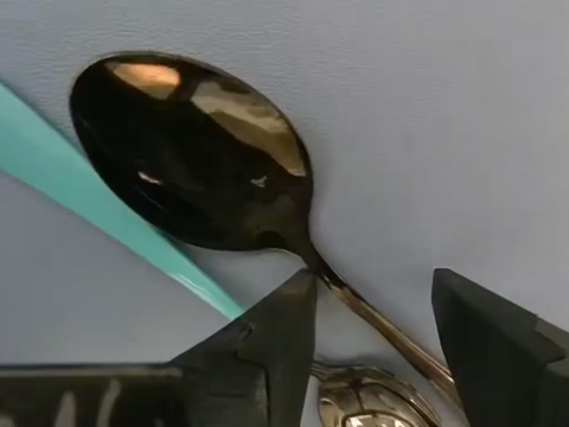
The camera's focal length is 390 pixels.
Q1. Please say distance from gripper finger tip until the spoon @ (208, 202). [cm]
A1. 5.1 cm

